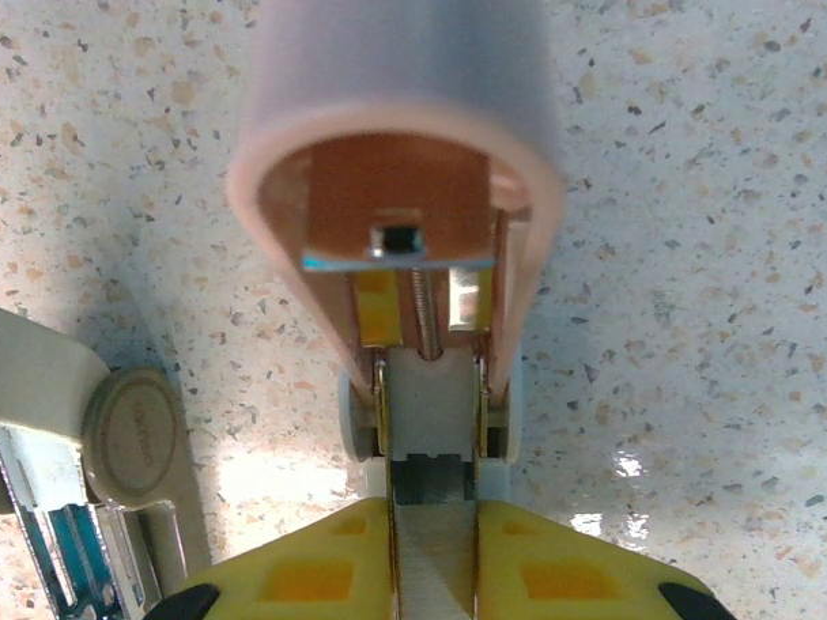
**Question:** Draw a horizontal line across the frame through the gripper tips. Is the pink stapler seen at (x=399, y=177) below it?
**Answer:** No

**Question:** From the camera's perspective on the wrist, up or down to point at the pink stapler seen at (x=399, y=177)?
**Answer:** Up

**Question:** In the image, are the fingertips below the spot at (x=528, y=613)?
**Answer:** No

